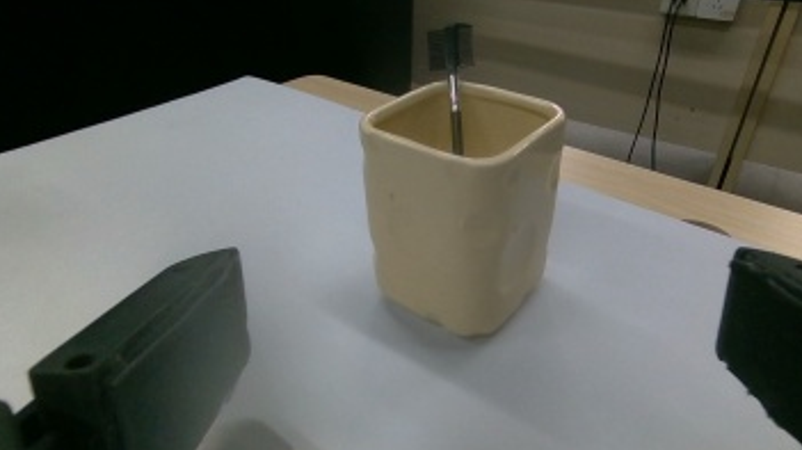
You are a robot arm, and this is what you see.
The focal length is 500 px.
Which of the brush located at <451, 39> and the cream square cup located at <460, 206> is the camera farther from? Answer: the brush
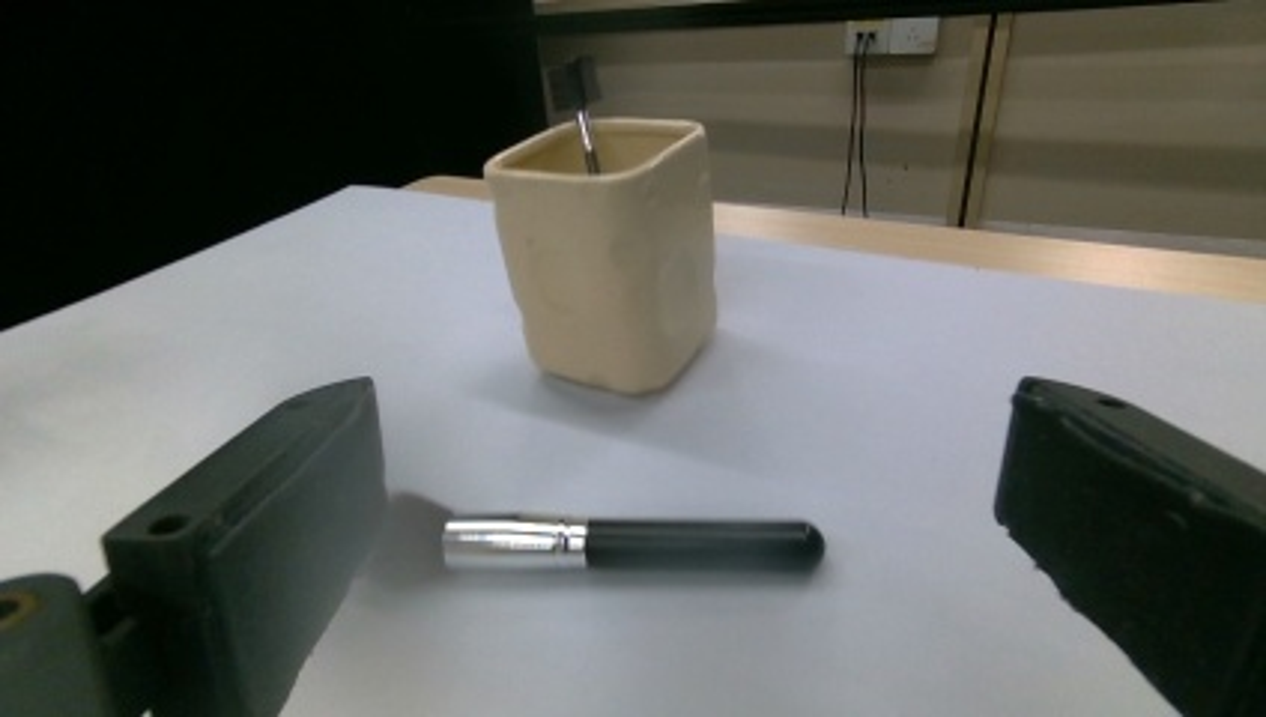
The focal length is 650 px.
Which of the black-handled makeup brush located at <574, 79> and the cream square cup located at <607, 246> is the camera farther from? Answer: the black-handled makeup brush
